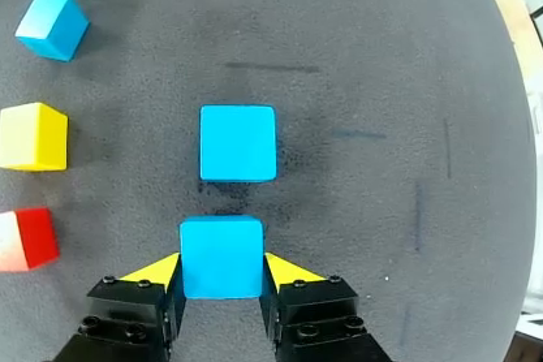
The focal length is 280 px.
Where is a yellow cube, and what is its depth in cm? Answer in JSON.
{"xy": [31, 128], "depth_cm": 10.3}
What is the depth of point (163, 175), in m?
0.133
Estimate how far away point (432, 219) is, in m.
0.134
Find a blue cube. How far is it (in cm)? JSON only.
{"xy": [222, 248], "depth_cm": 9.1}
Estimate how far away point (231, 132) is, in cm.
10.6
